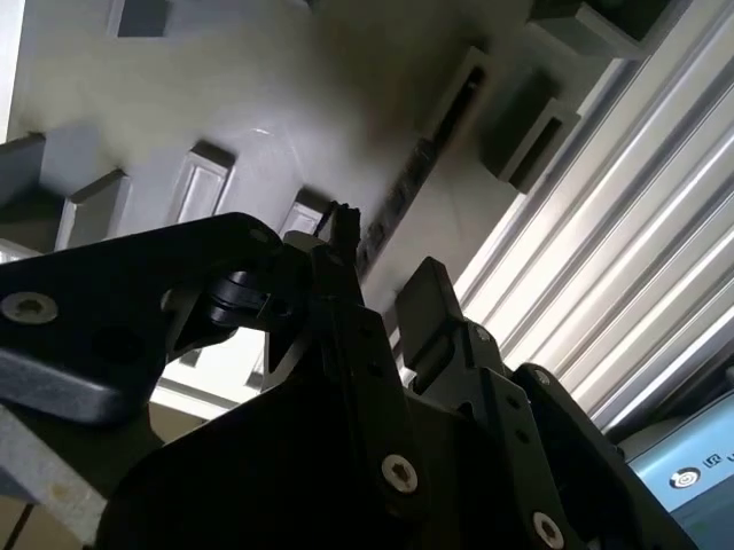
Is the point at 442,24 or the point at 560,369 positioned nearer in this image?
the point at 442,24

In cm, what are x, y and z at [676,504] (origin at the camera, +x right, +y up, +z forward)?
(18.7, -13.9, 27.1)

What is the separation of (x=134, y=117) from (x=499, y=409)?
178 millimetres

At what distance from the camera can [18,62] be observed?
173mm

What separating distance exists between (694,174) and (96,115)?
0.877 ft

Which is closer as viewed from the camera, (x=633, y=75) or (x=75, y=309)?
(x=75, y=309)

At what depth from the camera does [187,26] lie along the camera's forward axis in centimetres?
16.8

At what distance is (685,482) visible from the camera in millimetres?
261

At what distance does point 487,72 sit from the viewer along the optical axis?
0.526 ft

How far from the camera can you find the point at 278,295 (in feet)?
0.355

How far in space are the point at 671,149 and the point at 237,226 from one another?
8.02 inches

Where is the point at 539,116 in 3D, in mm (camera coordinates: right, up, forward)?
(65, 59, 169)

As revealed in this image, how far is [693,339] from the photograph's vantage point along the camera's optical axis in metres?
0.260

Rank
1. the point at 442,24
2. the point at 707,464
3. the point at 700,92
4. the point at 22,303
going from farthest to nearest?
the point at 707,464
the point at 700,92
the point at 442,24
the point at 22,303

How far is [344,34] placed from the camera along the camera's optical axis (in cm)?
17.2

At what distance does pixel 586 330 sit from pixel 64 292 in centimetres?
25.4

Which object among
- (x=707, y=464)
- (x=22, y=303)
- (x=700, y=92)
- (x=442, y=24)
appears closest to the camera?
(x=22, y=303)

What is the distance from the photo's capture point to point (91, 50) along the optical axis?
0.563ft

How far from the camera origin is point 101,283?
0.074 metres

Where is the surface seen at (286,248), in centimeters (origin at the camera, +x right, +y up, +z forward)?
(-2.0, 0.6, 11.3)

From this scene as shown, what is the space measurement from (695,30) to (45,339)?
0.241 metres

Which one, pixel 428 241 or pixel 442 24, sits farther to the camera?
pixel 428 241

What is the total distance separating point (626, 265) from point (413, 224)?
0.389ft
